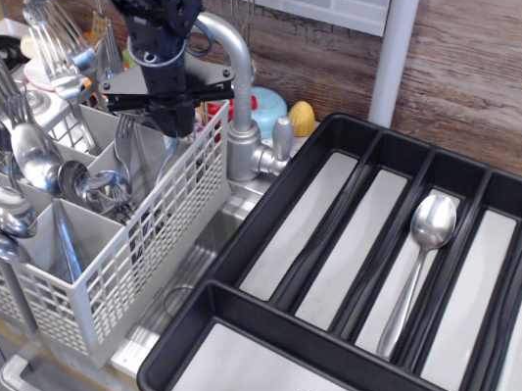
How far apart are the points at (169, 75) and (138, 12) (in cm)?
6.2
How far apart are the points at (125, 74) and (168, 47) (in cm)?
6.8
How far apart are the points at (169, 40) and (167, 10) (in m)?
0.039
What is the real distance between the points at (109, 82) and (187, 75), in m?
0.060
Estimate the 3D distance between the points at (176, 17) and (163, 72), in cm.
5.8
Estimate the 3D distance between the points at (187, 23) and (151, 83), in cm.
6.2
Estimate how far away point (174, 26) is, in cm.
37.8
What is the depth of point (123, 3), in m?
0.390
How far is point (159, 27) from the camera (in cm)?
37.8
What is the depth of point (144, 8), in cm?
38.0
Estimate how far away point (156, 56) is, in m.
0.406
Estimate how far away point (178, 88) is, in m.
0.446
